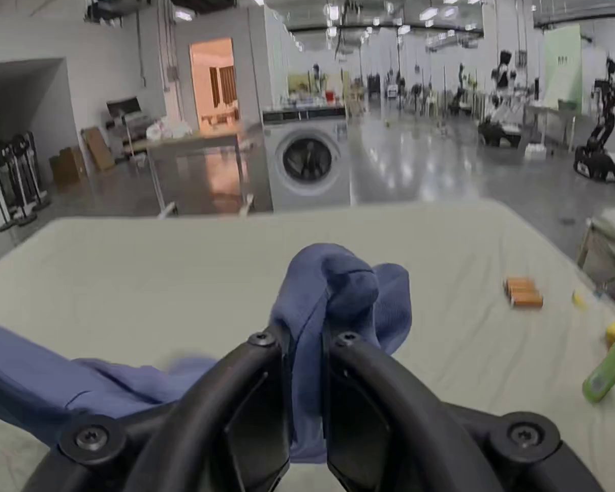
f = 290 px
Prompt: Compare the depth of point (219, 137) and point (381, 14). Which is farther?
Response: point (381, 14)

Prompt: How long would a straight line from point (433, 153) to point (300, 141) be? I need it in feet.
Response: 8.3

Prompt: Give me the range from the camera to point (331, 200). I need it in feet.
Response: 6.9

